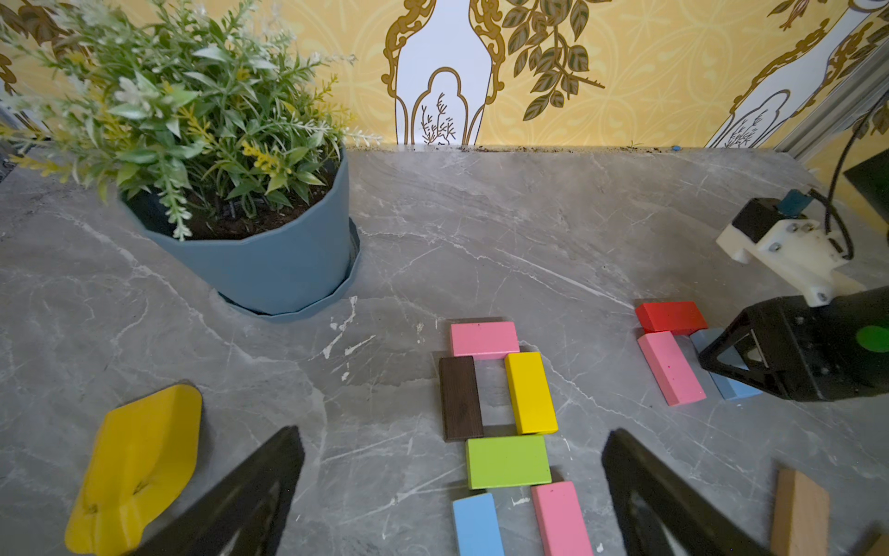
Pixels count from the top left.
Estimate the distance from the camera to the dark brown block. (in centimetres) Round it. Roughly 25 cm.
With the gripper opened to 7 cm, will the dark brown block fit between the fingers? Return a boolean. True
